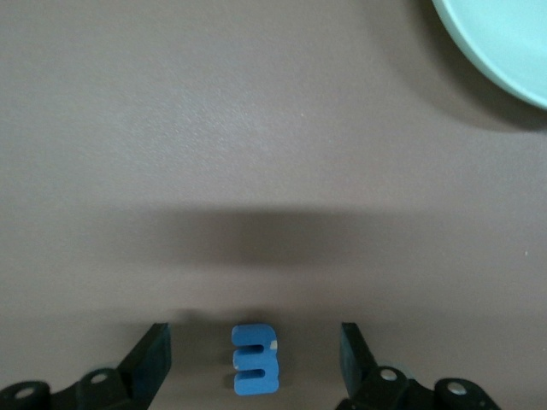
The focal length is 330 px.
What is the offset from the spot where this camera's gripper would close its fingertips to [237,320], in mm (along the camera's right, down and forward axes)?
(-11, 0, 18)

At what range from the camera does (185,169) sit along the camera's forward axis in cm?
17.3

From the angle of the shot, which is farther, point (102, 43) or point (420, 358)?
point (420, 358)

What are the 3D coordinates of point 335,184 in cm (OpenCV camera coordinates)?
(3.2, -1.3, 18.0)

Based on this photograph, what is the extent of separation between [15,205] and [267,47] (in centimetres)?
15.2

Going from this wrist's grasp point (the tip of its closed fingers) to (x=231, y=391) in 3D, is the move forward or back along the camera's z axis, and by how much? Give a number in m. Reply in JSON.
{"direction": "forward", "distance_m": 0.022}

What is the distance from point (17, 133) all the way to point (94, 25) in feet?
0.217

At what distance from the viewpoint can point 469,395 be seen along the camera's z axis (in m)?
0.096

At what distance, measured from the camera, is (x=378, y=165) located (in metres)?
0.181

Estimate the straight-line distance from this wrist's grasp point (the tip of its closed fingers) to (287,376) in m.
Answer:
0.044

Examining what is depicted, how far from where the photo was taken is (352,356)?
0.124 m

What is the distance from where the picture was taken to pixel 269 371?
0.593 ft

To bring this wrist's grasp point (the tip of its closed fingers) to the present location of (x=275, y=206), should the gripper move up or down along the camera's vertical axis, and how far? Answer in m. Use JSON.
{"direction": "up", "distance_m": 0.064}

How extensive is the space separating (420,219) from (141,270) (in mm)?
156

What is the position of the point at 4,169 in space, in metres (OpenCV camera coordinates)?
(-0.136, -0.020, 0.165)

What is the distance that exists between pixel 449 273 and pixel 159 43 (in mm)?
202

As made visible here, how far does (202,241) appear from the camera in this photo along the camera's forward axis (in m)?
0.177

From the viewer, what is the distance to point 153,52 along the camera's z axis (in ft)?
0.544

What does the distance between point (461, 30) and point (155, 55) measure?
0.484 feet

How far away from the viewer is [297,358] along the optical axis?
0.616 ft

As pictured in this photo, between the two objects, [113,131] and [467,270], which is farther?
[467,270]

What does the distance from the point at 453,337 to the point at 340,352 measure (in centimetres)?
8.9

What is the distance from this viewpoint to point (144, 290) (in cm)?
17.6

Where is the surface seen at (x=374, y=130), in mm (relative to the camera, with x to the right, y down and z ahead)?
(54, -43, 180)
